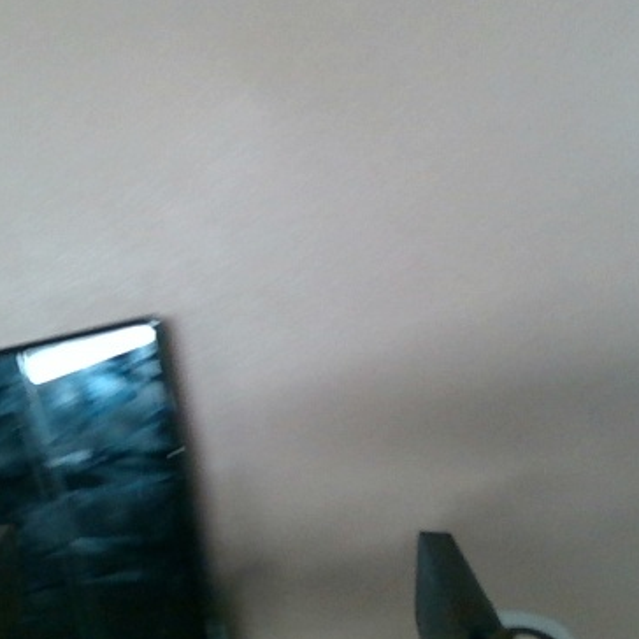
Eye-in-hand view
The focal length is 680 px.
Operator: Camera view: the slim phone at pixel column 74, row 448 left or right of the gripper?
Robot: Left
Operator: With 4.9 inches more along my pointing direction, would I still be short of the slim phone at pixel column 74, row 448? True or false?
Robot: False
